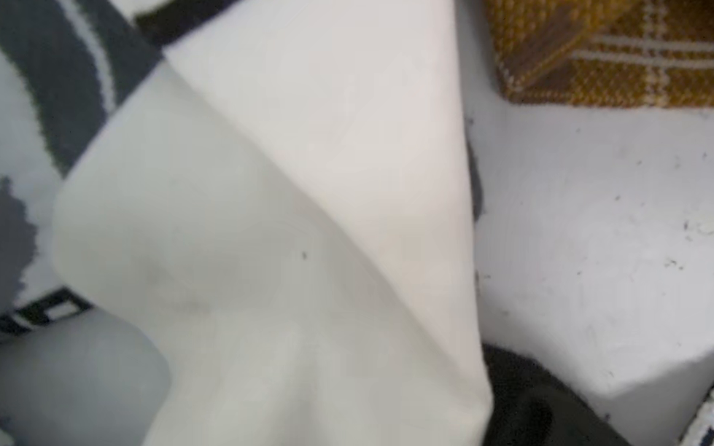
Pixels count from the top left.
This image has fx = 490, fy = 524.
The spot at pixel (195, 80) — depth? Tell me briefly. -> About 0.087 m from the camera.
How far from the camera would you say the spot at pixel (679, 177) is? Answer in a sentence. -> The depth is 0.096 m.
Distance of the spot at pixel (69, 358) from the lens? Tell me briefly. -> About 0.124 m from the camera.
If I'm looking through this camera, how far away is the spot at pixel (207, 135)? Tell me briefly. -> About 0.092 m from the camera.
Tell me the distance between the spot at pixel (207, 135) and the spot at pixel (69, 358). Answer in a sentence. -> It comes to 0.062 m.
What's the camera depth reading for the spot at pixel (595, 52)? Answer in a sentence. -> I'd say 0.092 m.
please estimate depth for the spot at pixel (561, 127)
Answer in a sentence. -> I'd estimate 0.102 m.
